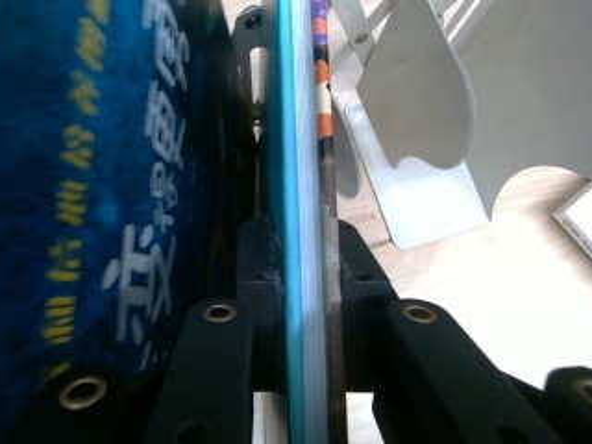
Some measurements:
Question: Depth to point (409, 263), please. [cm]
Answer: 34.3 cm.

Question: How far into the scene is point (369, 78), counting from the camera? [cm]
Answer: 31.4 cm.

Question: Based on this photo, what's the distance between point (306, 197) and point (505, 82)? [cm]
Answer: 26.6 cm.

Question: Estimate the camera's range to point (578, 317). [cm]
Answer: 34.7 cm.

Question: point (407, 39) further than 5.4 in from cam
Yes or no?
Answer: Yes.

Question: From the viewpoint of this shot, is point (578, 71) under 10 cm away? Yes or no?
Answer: No.

